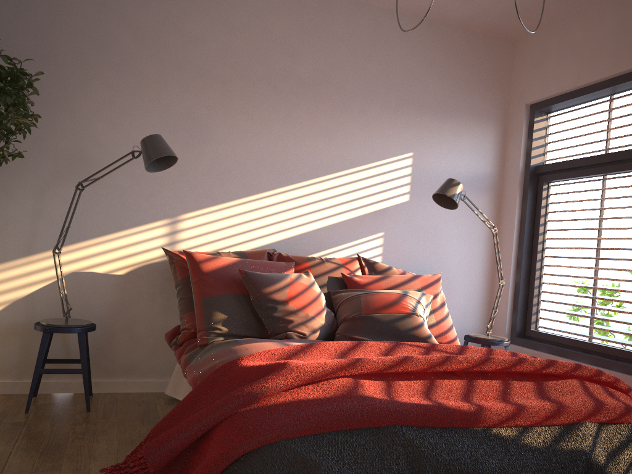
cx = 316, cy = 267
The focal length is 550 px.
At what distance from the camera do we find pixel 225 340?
9.90ft

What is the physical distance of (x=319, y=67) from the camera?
3.98 meters

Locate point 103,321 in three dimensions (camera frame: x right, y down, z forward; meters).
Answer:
(-1.39, 0.35, 3.56)

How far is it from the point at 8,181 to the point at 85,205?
1.49 feet

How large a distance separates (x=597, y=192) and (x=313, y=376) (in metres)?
2.97

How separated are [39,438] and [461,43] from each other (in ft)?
13.2

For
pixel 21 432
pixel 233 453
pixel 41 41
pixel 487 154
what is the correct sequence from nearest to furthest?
pixel 233 453 < pixel 21 432 < pixel 41 41 < pixel 487 154

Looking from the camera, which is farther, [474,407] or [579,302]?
[579,302]

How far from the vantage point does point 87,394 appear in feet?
10.3

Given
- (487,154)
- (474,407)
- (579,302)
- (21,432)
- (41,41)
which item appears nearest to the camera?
(474,407)

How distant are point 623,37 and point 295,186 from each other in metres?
2.37

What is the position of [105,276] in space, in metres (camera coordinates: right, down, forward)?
(-1.37, 0.06, 3.55)

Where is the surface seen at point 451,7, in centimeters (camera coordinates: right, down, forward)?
(100, -192, 404)

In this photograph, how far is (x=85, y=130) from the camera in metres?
3.47

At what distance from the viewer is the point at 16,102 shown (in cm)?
295

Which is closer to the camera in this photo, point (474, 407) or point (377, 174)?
point (474, 407)

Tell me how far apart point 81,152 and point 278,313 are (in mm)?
1669

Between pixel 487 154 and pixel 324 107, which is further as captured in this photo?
pixel 487 154

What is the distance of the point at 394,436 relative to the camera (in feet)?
5.79

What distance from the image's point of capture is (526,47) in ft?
14.5

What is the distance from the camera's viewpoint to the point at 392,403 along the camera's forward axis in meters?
1.85

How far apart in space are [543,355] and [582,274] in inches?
25.6

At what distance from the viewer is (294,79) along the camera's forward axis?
12.9ft
